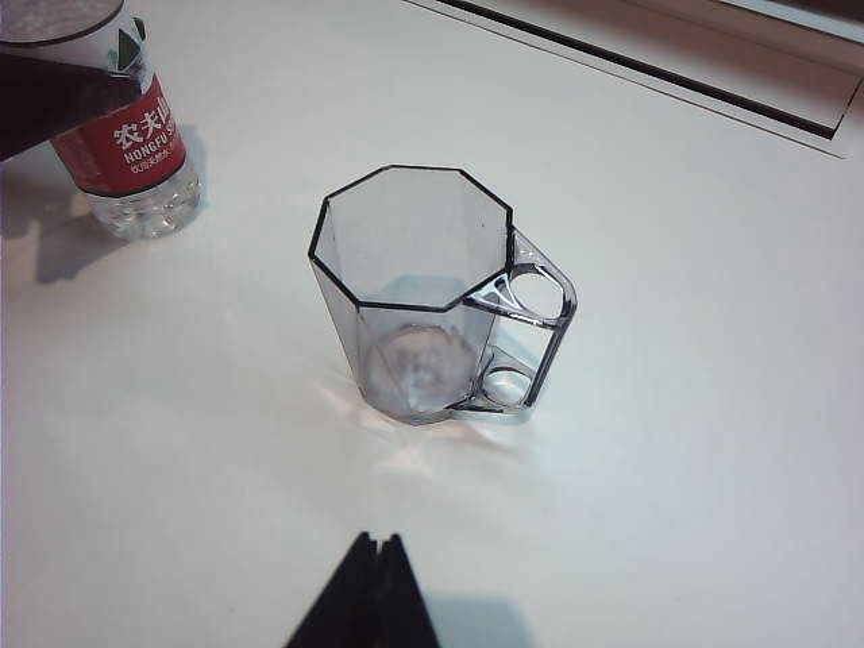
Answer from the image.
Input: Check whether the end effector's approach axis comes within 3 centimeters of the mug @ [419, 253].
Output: No.
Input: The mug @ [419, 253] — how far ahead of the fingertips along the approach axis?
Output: Around 20.0 centimeters to go.
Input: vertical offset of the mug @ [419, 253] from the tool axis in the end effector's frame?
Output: The gripper should go 4.1 centimeters down.
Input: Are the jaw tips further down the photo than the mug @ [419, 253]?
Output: Yes.
